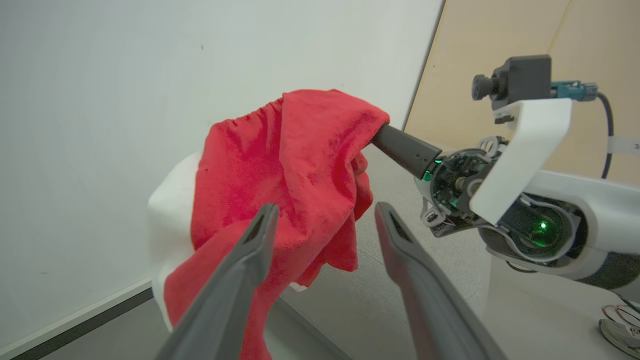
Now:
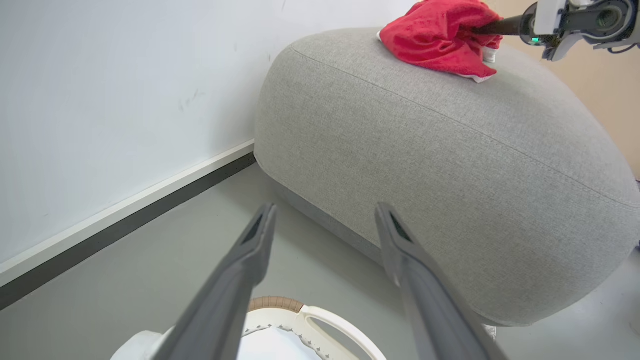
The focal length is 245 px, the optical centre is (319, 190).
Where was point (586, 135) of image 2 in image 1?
[435, 256]
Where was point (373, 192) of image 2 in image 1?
[305, 291]
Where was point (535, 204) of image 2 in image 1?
[390, 306]
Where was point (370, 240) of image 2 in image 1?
[310, 327]
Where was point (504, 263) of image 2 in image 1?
[385, 349]
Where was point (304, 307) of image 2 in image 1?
out of view
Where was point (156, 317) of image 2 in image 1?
out of view
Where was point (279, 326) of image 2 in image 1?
out of view
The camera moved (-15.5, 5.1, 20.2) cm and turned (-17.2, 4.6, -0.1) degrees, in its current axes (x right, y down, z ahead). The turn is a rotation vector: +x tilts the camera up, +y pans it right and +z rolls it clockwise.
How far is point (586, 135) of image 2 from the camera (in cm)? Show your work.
Same point in image 1: (435, 256)
Lens distortion: too large to triangulate
Depth by eye ≈ 28.9 cm
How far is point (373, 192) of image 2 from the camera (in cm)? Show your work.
Same point in image 1: (305, 291)
Lens distortion: small
Corrected for the turn = (305, 291) rotated by (17.2, -4.6, 0.1) degrees = (287, 213)
Disparity in x = 287 − 373 = -86 px
Pixels from centre = 287 − 319 = -32 px
Depth = (focal length × move right − pixels from centre × move ahead) / disparity = (245 × (-15.5) − (-32) × 20.2) / (-86) = (-3797.5 − (-646.4)) / (-86) = -3151.1 / (-86) = 36.6 cm
